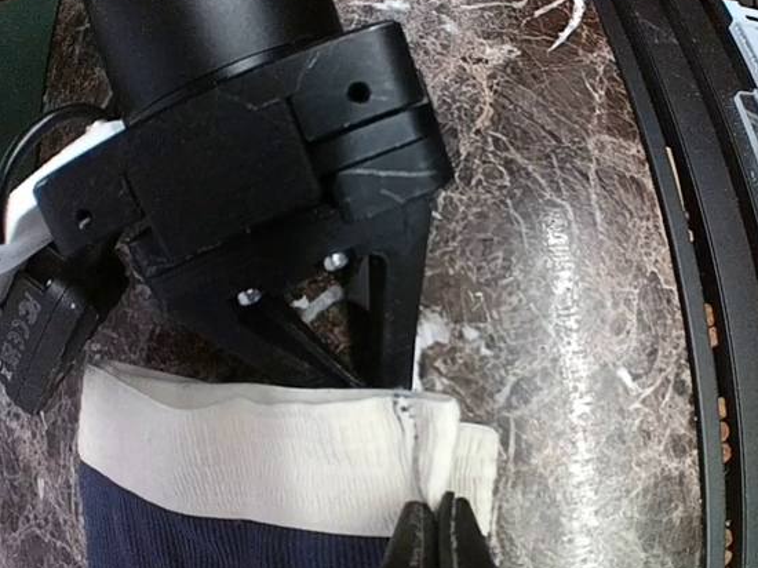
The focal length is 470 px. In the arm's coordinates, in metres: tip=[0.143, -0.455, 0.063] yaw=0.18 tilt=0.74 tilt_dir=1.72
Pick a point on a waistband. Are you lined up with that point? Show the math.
Waistband: pixel (261, 452)
Where the gripper would land if lowered straight down: (433, 488)
Gap right in the image ≈ -0.051 m
Gap up in the image ≈ 0.011 m
Image right, in the arm's axes = (cos(yaw), sin(yaw)) = (cos(0.18), sin(0.18)) = (0.984, 0.179)
Image up, in the arm's axes = (-sin(yaw), cos(yaw)) = (-0.179, 0.984)
Move = gap right · image right + gap up · image up = -0.051 · (0.984, 0.179) + 0.011 · (-0.179, 0.984) = (-0.052, 0.002) m
New position = tip + move = (0.143, -0.455) + (-0.052, 0.002) = (0.091, -0.453) m
Distance to move = √((-0.052)² + 0.002²) = 0.052 m
Lined up (within 0.02 m)? 0.052 ≥ 0.02, so no
